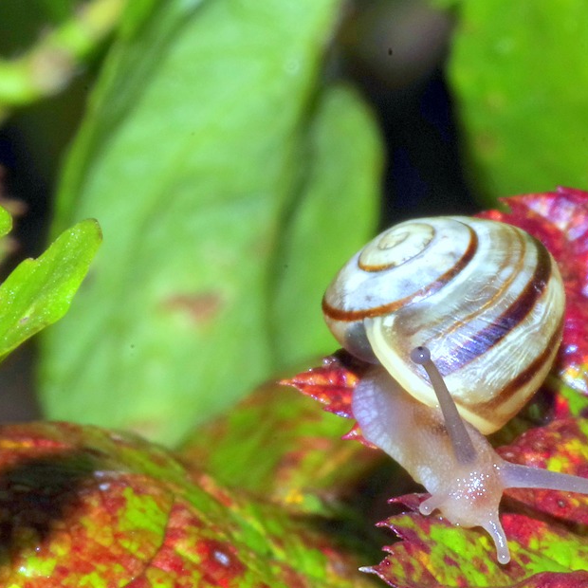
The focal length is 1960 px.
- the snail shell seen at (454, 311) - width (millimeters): 19
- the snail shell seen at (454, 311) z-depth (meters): 0.161
